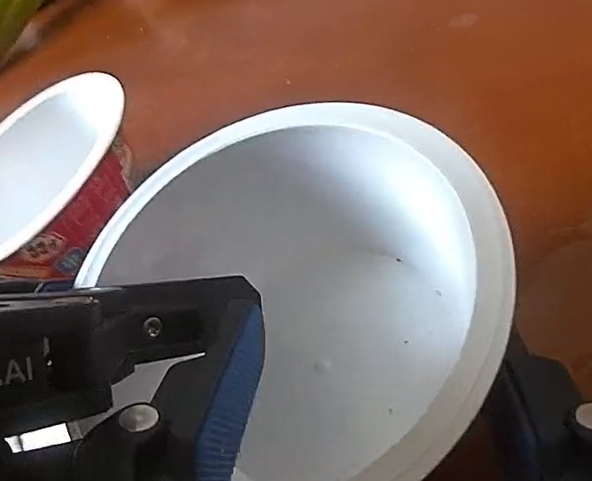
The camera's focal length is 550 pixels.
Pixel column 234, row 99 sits 26.8 cm from the camera.
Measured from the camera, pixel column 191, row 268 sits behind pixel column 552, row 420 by 8.1 cm.
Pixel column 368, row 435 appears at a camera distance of 12.8 cm.
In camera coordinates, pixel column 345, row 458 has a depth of 12.7 cm.
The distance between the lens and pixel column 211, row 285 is 13.0 cm.
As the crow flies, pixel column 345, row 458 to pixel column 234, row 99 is 19.3 cm.
